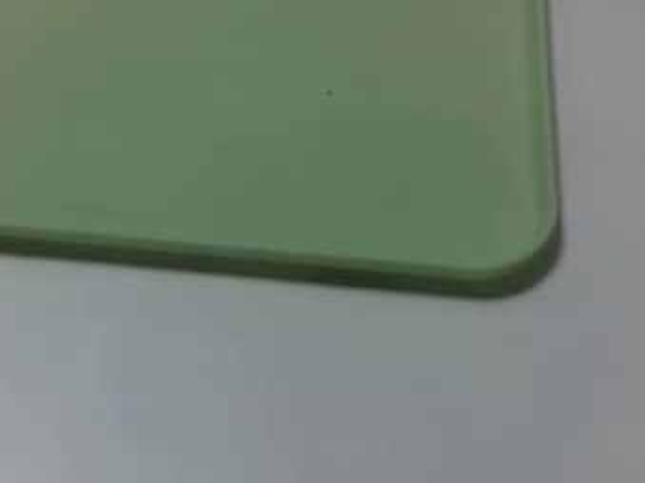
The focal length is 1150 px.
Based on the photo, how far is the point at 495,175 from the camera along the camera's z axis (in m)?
0.453

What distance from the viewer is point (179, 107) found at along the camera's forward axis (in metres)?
0.460

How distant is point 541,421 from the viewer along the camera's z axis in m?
0.401

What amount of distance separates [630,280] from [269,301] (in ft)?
0.434

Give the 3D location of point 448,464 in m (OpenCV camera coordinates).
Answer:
(0.041, 0.074, 0.388)

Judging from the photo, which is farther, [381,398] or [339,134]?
[339,134]

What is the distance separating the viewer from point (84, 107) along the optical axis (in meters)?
0.456

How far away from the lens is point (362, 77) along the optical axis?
1.560 ft

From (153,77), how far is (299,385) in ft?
0.485

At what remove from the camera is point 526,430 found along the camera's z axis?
398 millimetres

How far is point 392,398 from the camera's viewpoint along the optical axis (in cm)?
40.0

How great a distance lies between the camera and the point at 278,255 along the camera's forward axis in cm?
42.1

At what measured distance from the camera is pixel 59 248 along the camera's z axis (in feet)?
1.386

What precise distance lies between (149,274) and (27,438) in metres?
0.075

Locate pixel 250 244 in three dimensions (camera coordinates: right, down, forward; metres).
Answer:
(-0.027, 0.001, 0.427)

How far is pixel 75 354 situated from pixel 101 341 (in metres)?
0.010

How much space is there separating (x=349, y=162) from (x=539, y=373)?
4.26 inches

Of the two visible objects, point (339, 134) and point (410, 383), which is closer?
point (410, 383)

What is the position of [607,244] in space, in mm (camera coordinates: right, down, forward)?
(105, 1, 443)

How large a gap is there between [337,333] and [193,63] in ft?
0.443
